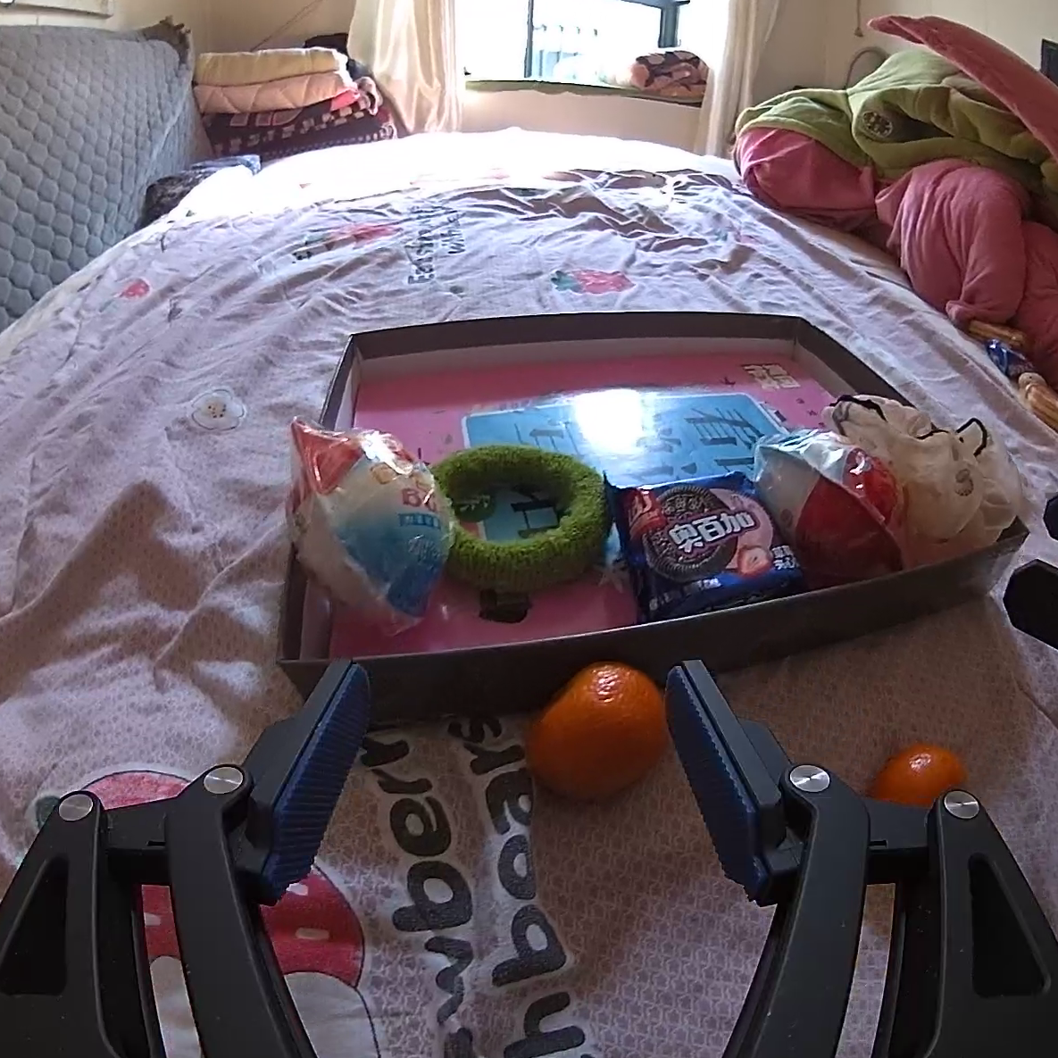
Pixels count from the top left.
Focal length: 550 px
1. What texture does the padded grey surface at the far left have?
It has a quilted pattern of small repeating shapes.
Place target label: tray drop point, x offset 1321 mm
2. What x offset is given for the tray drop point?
1321 mm
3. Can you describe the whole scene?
A black two-jawed gripper is held over a bed covered with a pale printed sheet. In front of it is a shallow open box holding several items, with fruit lying on the sheet nearby. Folded bedding and a bright curtained window are in the background.
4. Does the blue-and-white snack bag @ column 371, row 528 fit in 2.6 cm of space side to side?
nope
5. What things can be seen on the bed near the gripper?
There are two orange fruits and a shallow box holding a green fuzzy ring, a dark blue cookie packet, two colourful wrapped items and a crumpled whitish plastic bag.
